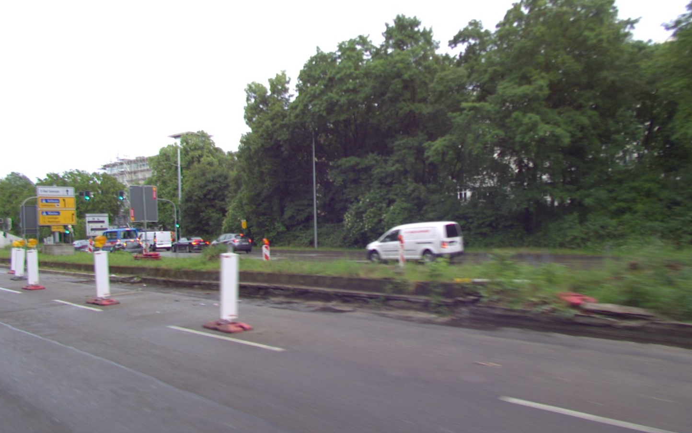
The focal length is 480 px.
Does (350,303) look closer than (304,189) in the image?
Yes

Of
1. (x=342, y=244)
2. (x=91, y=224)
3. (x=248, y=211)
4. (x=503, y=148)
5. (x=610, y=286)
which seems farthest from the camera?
(x=91, y=224)

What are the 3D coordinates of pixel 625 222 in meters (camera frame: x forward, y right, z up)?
(24.31, 14.27, -0.31)

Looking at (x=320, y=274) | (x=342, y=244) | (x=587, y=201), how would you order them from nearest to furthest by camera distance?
(x=320, y=274) < (x=587, y=201) < (x=342, y=244)

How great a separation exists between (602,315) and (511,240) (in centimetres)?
2304

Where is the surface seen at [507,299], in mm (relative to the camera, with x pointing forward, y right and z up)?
(8732, 2979, -1495)

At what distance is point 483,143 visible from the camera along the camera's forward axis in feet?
84.0

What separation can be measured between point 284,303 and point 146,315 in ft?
11.7

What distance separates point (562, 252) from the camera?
83.1ft

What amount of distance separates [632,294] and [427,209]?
26311mm

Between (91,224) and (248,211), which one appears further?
(91,224)

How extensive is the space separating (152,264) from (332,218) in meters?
25.7

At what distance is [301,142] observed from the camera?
49572 millimetres

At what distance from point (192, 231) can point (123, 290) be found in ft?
142

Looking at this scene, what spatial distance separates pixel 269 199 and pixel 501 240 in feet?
78.8

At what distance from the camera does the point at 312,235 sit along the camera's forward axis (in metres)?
43.2

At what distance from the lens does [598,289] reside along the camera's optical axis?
842 cm

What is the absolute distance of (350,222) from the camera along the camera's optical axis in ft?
120

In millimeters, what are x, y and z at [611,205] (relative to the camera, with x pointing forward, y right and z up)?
(25835, 14364, 547)

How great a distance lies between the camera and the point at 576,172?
28.0m

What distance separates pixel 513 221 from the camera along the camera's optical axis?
31.5 m

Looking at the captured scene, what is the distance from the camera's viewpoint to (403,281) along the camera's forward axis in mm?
10517

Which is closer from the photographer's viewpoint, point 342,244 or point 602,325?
point 602,325
